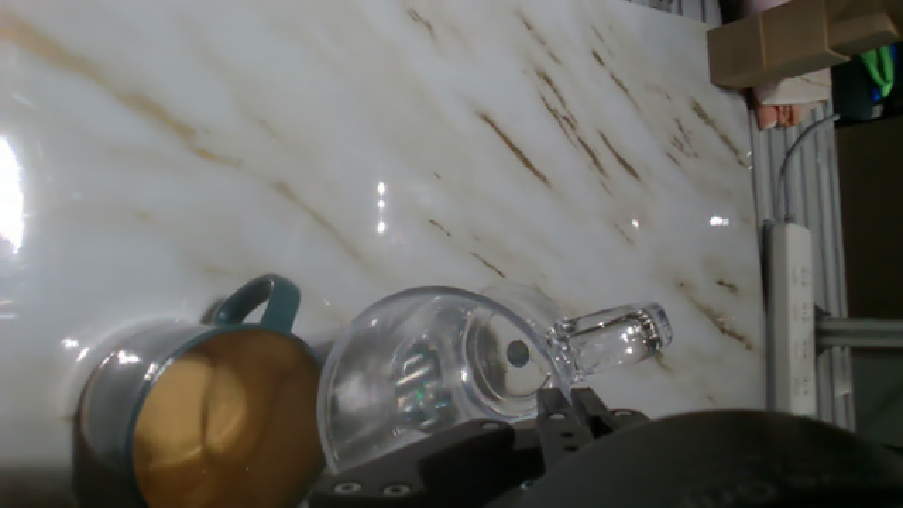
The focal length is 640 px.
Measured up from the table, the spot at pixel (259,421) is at 4 in.
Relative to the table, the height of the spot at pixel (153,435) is 4 in.
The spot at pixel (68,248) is 0 in above the table.
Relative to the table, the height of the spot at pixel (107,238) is 0 in.
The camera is 14 in above the table.
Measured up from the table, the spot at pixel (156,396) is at 4 in.
